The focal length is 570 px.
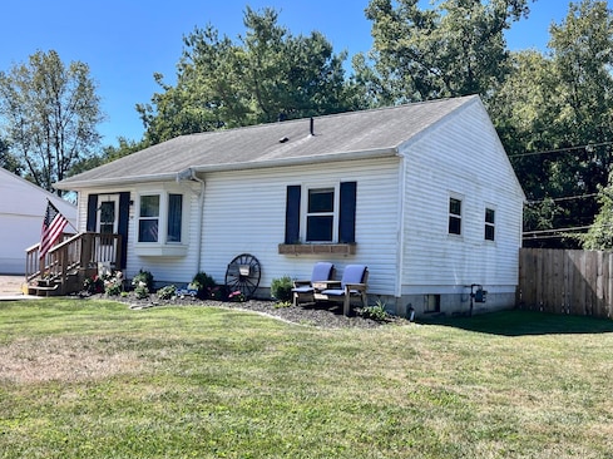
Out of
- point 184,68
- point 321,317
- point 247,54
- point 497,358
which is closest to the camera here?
point 497,358

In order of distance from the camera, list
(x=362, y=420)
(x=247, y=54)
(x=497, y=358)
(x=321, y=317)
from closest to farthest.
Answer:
1. (x=362, y=420)
2. (x=497, y=358)
3. (x=321, y=317)
4. (x=247, y=54)

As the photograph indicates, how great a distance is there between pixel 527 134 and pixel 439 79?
504 centimetres

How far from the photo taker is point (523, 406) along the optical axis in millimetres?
4537

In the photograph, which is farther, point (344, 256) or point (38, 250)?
point (38, 250)

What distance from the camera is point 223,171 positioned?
44.9 ft

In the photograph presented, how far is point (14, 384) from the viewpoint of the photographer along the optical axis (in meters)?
4.75

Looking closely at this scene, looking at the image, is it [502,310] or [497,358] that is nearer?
[497,358]

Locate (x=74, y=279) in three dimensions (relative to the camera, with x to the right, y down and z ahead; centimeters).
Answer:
(-577, 124, 1442)

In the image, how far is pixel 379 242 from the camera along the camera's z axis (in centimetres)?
1129

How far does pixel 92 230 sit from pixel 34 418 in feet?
43.8

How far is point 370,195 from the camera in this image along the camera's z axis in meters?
11.4

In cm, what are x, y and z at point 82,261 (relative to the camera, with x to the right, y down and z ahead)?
(-571, 82, 1475)

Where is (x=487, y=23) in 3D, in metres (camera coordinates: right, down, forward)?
(8.67, -9.89, 27.77)

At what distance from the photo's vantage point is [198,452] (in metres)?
3.31

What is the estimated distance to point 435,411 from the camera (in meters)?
4.30

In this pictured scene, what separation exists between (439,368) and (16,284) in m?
16.6

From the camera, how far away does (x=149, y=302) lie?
40.4ft

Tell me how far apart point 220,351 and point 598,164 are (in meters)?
24.0

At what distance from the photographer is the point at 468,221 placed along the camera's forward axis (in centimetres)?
1366

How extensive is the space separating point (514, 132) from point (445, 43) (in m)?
5.43

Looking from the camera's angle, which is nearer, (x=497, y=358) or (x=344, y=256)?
(x=497, y=358)

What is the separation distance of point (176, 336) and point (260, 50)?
2595cm
